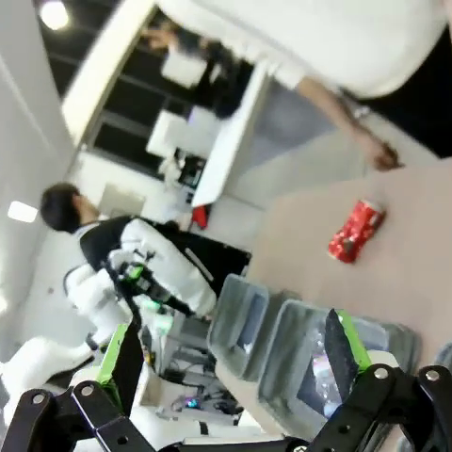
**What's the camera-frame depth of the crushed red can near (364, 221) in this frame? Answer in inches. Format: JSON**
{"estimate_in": 23.2}

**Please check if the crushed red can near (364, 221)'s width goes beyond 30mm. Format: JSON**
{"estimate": true}

